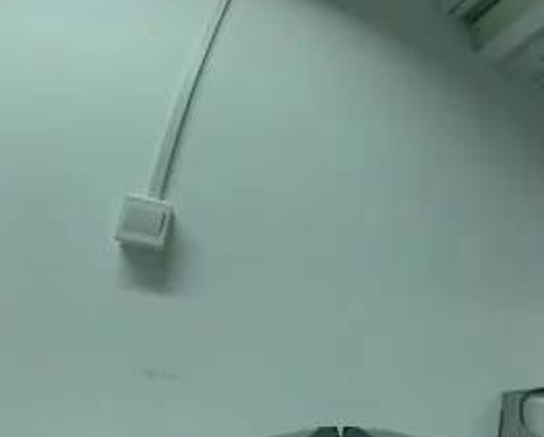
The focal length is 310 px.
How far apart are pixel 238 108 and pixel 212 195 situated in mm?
228

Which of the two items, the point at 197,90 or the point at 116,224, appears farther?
the point at 197,90

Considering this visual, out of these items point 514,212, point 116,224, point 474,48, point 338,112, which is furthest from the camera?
point 474,48

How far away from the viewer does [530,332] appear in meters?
0.801

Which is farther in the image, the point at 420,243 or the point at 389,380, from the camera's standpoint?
the point at 420,243

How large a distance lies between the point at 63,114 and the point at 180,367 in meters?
0.576

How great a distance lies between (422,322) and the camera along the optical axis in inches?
27.58

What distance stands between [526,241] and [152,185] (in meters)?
1.206

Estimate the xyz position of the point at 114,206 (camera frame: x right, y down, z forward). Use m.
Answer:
(-0.309, -0.030, 0.611)

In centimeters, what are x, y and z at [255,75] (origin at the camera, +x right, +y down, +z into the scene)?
(-4.9, -36.0, 78.7)

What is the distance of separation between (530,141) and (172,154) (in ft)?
4.720

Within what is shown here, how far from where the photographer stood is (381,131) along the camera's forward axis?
0.845m

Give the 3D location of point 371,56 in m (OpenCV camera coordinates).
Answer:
(0.295, -0.525, 0.934)

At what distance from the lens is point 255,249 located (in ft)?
2.145

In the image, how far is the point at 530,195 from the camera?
100.4 cm

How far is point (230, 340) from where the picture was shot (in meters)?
0.584

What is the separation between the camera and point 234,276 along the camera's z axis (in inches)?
24.63

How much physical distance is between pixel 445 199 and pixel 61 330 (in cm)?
99.4

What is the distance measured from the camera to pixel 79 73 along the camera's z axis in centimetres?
67.4

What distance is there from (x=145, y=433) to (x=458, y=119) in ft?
4.141

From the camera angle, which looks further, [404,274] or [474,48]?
[474,48]

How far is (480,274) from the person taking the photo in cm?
80.3

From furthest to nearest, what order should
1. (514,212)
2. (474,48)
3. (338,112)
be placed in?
(474,48)
(514,212)
(338,112)
